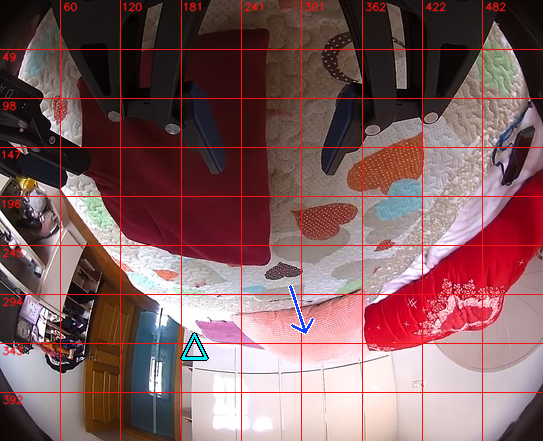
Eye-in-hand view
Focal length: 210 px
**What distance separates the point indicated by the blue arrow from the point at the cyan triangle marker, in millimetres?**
1848

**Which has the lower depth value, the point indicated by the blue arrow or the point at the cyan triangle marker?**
point indicated by the blue arrow

